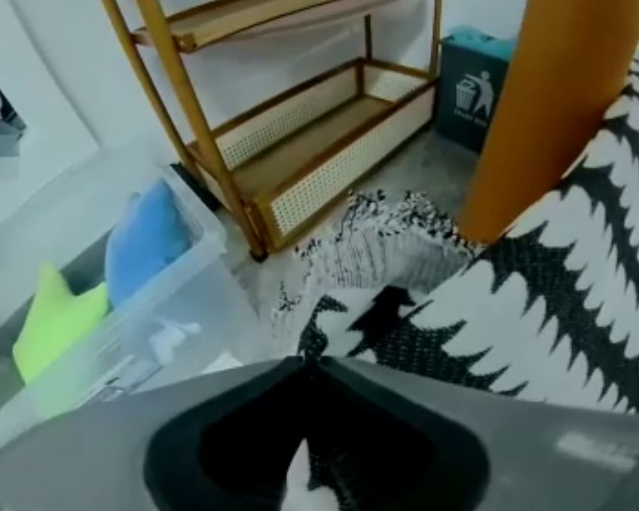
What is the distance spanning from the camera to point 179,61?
0.26 metres

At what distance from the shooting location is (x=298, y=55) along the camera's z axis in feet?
2.29

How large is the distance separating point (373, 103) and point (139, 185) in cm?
79.3

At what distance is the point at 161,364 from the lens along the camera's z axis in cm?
39.9

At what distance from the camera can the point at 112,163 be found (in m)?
0.54

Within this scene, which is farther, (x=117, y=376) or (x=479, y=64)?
(x=479, y=64)

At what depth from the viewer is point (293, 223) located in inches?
23.04

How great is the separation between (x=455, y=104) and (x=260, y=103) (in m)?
0.57

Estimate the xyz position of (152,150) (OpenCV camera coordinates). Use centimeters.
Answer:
(-42.3, -25.9, 60.1)

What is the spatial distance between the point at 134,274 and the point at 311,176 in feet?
1.25

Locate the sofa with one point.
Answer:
(566, 70)

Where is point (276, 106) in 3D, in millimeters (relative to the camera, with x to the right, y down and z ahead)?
(-128, -442, 744)

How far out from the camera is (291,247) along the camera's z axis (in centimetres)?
62.8

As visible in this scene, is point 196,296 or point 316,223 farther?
point 316,223

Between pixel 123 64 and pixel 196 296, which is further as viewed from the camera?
pixel 123 64

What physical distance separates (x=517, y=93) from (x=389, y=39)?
778mm

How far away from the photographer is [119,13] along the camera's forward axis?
309 millimetres

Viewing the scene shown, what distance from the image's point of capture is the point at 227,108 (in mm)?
661
